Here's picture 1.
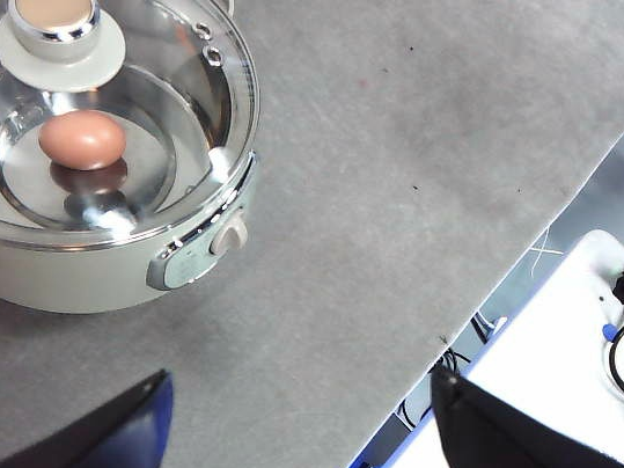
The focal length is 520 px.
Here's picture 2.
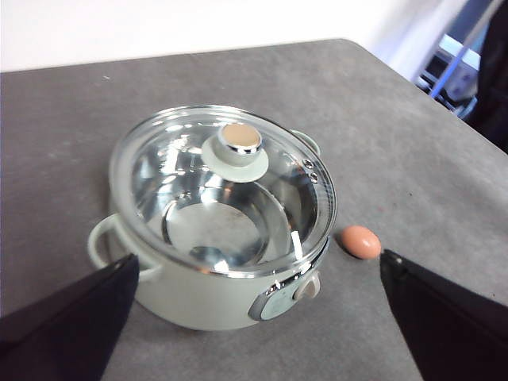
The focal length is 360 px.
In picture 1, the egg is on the left.
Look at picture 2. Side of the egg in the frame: right.
